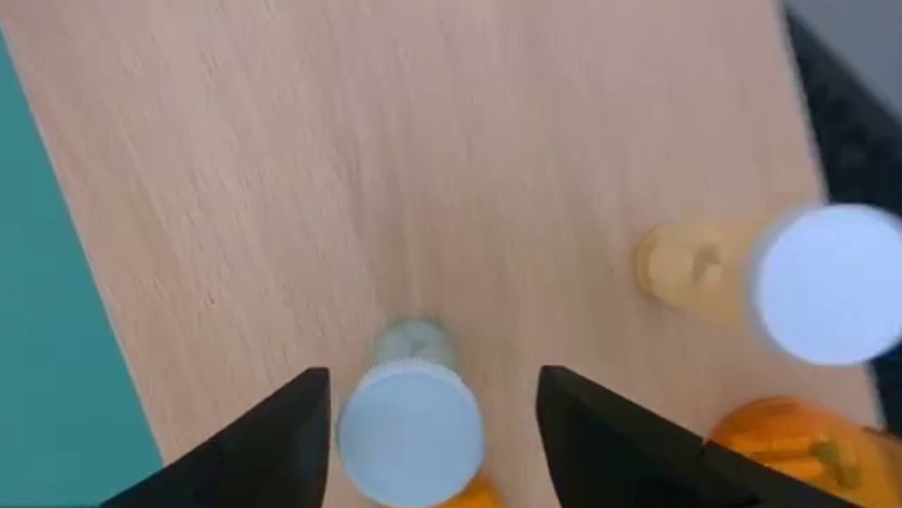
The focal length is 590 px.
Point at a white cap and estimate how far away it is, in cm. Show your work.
Pixel: (841, 270)
Edge pixels: (840, 205), (840, 364)
Size in pixels = 364 - 205 = 159 px
Physical size ~ 2.6 cm
Distance from the camera = focal length * physical size / size in pixels = 590 * 2.6 / 159 = 9.6 cm
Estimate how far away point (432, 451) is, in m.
0.092
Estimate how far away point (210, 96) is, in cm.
15.7
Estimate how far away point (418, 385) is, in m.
0.093
